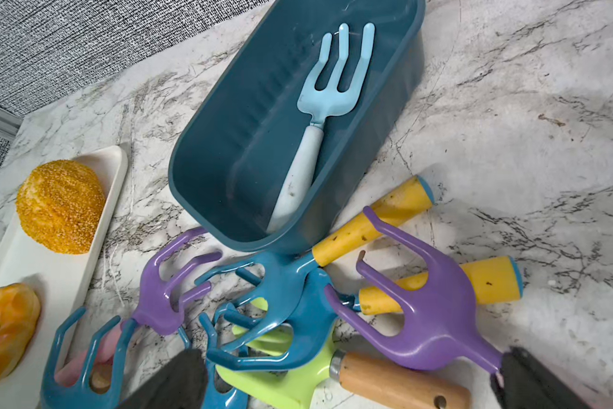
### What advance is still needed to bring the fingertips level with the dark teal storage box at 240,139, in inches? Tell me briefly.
About 9.9 inches, forward only.

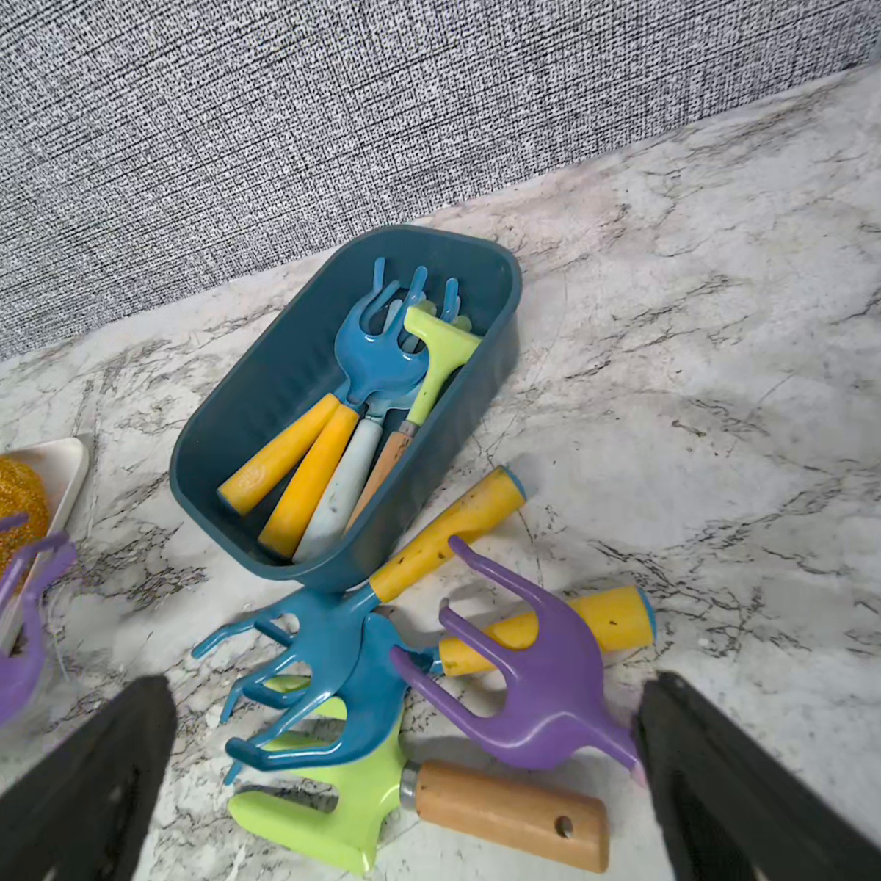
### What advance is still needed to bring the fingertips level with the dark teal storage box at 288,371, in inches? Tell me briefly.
About 11.5 inches, forward only.

